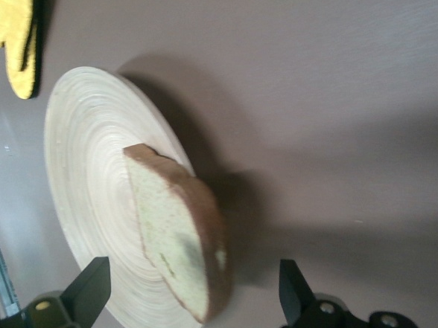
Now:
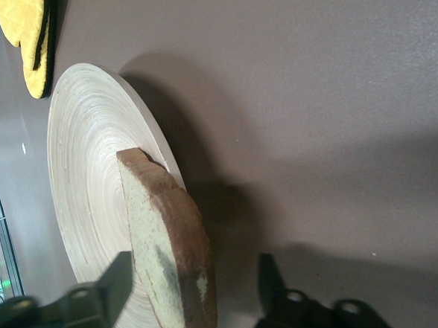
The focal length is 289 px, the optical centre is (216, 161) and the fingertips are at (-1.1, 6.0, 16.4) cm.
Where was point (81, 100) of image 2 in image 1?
[81, 101]
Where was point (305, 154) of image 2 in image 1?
[299, 142]
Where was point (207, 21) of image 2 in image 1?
[203, 26]
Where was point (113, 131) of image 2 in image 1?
[115, 129]
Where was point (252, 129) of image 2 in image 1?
[251, 122]
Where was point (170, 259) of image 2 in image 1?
[192, 237]
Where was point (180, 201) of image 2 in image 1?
[198, 188]
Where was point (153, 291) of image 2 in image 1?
[169, 270]
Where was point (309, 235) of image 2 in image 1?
[304, 210]
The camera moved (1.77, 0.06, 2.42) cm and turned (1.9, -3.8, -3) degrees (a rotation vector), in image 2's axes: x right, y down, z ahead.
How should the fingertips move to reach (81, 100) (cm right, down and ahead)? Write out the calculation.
In image 1: (81, 101)
Lens distortion: small
With the camera's turn undone = (81, 101) rotated by (-1.9, 3.8, 3) degrees = (107, 106)
Parallax in x = 107 − 81 = 26 px
Pixels from centre = 107 − 216 = -109 px
Depth = (focal length × move right − pixels from centre × move ahead) / parallax = (289 × 1.77 − (-109) × 2.42) / 26 = (511.53 − (-263.78)) / 26 = 775.31 / 26 = 29.8 cm
Right of the camera = (x − centre x) × depth / focal length = (81 − 216) × 29.8 / 289 = -13.9 cm
Down from the camera = (y − centre y) × depth / focal length = (100 − 161) × 29.8 / 289 = -6.3 cm
Offset = (right, down, depth) − fingertips = (-13.9, -6.3, 29.8) − (-1.1, 6.0, 16.4) = (-12.8, -12.3, 13.4) cm
Between the fingers? no
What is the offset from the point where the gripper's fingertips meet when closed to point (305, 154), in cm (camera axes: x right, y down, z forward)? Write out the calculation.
In image 1: (299, 142)
Lens distortion: small
With the camera's turn undone = (299, 142) rotated by (-1.9, 3.8, 3) degrees = (321, 156)
Parallax in x = 321 − 305 = 16 px
Pixels from centre = 321 − 216 = 105 px
Depth = (focal length × move right − pixels from centre × move ahead) / parallax = (289 × 1.77 − 105 × 2.42) / 16 = (511.53 − 254.1) / 16 = 257.43 / 16 = 16.1 cm
Right of the camera = (x − centre x) × depth / focal length = (305 − 216) × 16.1 / 289 = 5.0 cm
Down from the camera = (y − centre y) × depth / focal length = (154 − 161) × 16.1 / 289 = -0.4 cm
Offset = (right, down, depth) − fingertips = (5.0, -0.4, 16.1) − (-1.1, 6.0, 16.4) = (6.1, -6.4, -0.3) cm
Between the fingers? no
